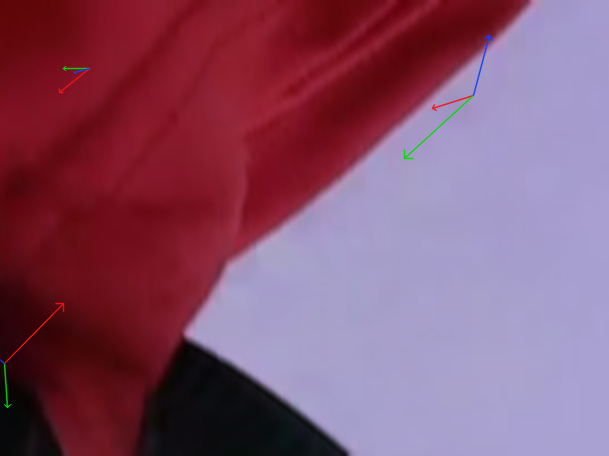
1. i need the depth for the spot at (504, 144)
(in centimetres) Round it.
20 cm
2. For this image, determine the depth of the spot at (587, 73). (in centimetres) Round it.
20 cm
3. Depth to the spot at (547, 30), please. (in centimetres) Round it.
19 cm
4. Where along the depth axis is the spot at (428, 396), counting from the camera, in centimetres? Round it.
22 cm
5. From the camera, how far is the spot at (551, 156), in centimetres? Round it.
20 cm
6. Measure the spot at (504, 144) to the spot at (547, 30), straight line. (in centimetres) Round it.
2 cm
